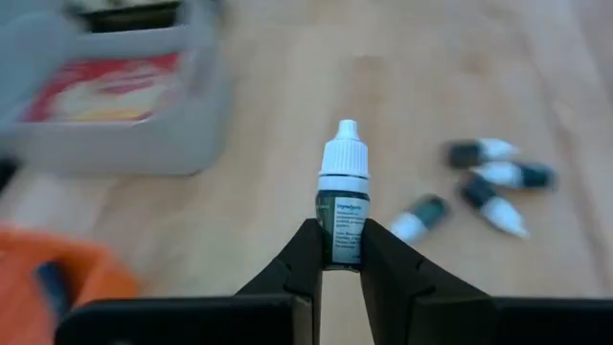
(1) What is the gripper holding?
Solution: It is holding a small dark bottle with a white cap.
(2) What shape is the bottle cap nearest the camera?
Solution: It is a ridged cylinder that narrows to a tip at the top.
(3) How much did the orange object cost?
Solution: Can't tell from the photo.
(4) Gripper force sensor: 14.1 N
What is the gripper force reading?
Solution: 14.1 N
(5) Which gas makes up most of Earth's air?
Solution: Nitrogen
(6) Tell me: the small dropper bottle near <342, 195> or the surface at <115, 189>, which is nearer the camera?
Solution: The small dropper bottle near <342, 195>.
